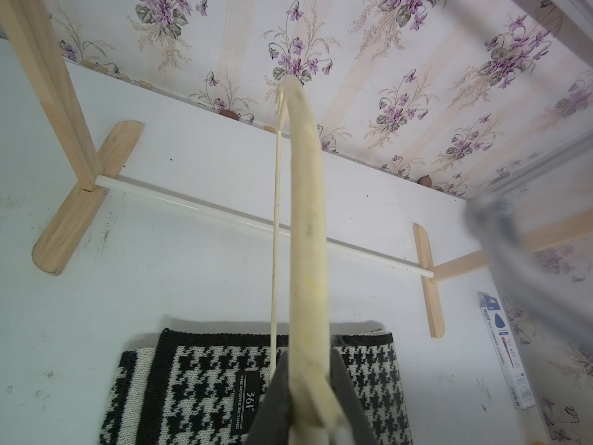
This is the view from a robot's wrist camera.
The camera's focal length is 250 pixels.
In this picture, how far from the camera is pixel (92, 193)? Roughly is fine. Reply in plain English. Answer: About 13 in from the camera.
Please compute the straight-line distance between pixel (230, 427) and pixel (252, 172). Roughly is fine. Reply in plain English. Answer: I get 17 in.
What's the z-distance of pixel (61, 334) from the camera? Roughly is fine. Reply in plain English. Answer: Roughly 11 in from the viewpoint.
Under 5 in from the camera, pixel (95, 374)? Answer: No
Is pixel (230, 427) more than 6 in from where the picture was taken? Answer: No
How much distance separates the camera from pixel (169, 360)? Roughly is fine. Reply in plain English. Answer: I'd estimate 11 in.
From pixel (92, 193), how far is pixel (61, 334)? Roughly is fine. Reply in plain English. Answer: About 6 in apart.
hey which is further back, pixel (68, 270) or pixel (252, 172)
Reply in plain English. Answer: Pixel (252, 172) lies farther out.
